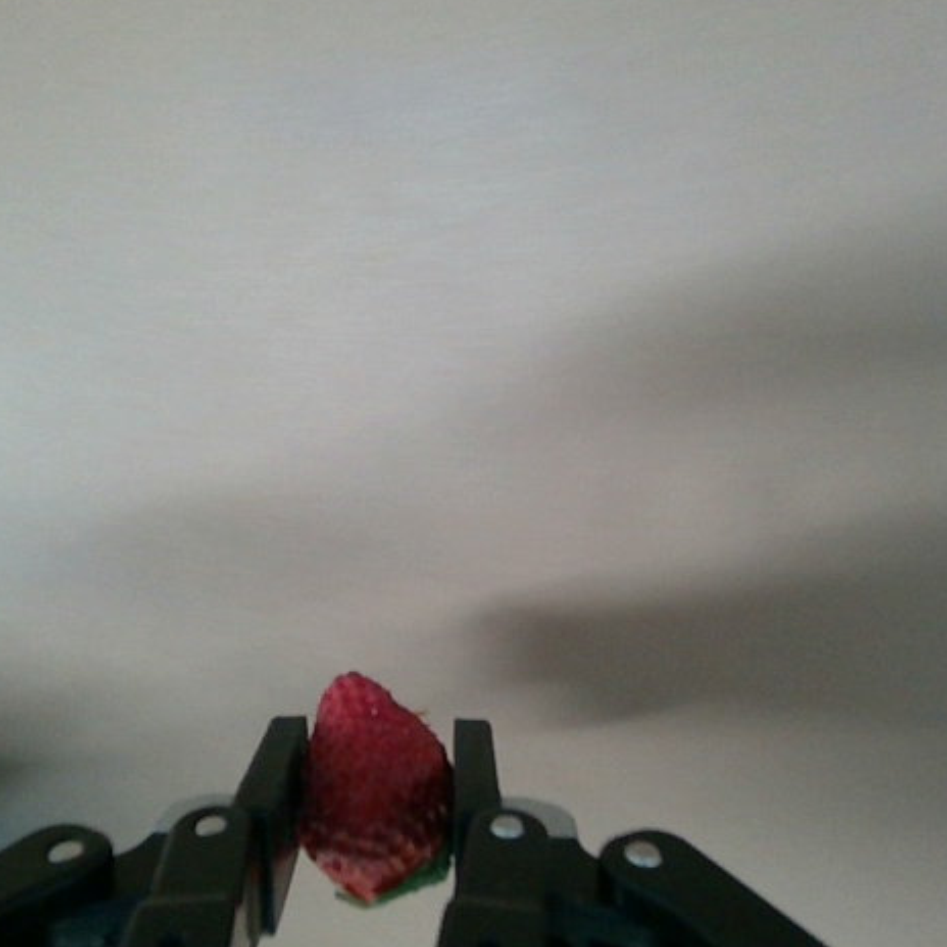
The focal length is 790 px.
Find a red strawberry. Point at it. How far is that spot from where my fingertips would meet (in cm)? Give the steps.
Where the fingertips would meet: pixel (383, 766), depth ≈ 16.4 cm
Red strawberry: pixel (378, 776), depth ≈ 13.7 cm
Ahead = object depth - fingertip depth = 13.7 - 16.4 = -2.7 cm
Right of the fingertips ≈ 0.1 cm
Down from the fingertips ≈ -0.8 cm
Total distance = sqrt(ahead^2 + right^2 + down^2) = sqrt((-2.7)^2 + 0.1^2 + (-0.8)^2) = 2.8 cm
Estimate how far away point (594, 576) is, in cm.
19.5
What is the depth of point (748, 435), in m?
0.177
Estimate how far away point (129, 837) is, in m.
0.268
